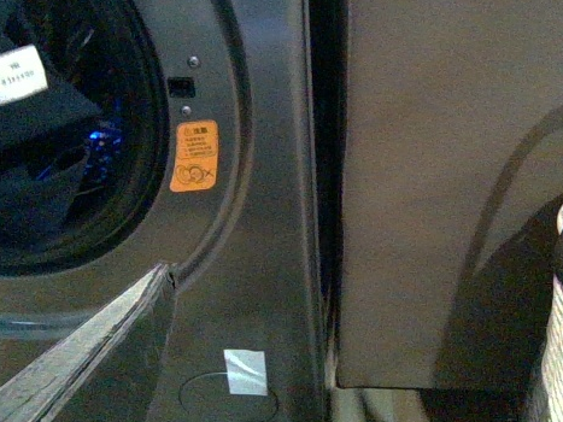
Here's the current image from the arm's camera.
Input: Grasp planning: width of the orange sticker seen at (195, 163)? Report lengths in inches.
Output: 1.2 inches
